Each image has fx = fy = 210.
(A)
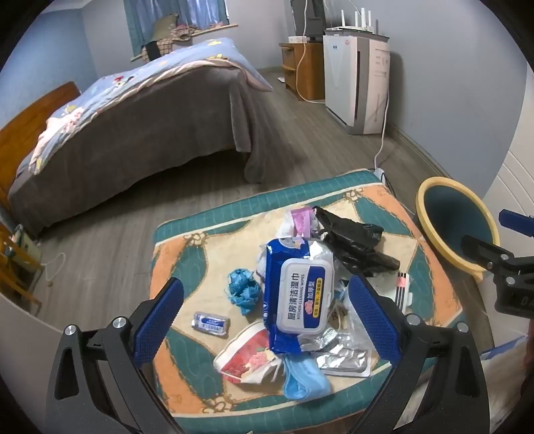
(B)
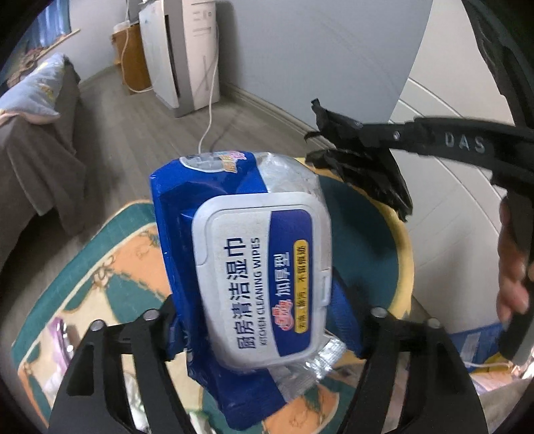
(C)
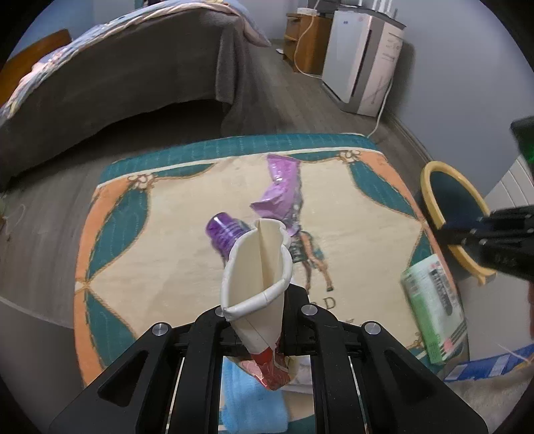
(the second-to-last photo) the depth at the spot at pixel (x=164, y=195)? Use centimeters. It's about 8.1 centimeters away.
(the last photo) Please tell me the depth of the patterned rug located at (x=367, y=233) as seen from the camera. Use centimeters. Its depth is about 24.1 centimeters.
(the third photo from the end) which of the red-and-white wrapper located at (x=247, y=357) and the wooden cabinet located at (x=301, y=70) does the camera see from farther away The more distant is the wooden cabinet.
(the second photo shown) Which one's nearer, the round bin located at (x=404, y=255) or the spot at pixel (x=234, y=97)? It looks like the round bin located at (x=404, y=255) is nearer.
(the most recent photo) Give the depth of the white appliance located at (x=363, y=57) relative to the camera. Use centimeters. Roughly 64.2 centimeters.
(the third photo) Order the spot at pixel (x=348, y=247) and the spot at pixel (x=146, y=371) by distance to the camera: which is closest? Looks like the spot at pixel (x=146, y=371).
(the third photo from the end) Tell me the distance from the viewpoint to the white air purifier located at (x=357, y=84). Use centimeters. 78.3 centimeters.
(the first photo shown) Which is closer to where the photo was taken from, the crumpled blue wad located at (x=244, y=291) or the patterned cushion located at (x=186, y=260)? The closer one is the crumpled blue wad.
